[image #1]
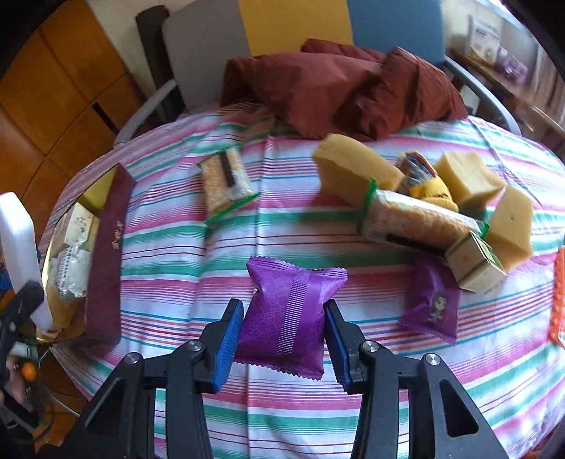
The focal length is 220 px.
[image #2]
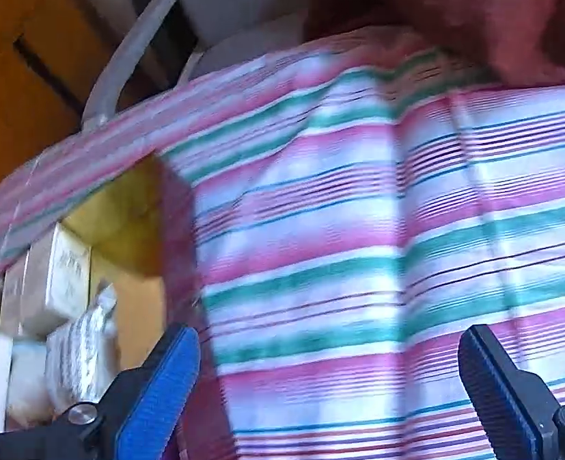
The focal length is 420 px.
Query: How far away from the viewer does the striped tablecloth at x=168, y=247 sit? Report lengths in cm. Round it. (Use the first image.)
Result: Looks like 23 centimeters.
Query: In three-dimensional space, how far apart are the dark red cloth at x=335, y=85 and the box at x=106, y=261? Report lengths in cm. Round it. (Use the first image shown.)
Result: It comes to 37 centimeters.
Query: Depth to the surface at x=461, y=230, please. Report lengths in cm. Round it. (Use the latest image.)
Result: Roughly 25 centimeters from the viewpoint.
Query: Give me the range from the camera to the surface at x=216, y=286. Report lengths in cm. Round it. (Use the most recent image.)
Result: About 31 centimeters.
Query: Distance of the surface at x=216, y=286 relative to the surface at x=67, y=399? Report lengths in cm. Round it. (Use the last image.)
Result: Best guess: 14 centimeters.
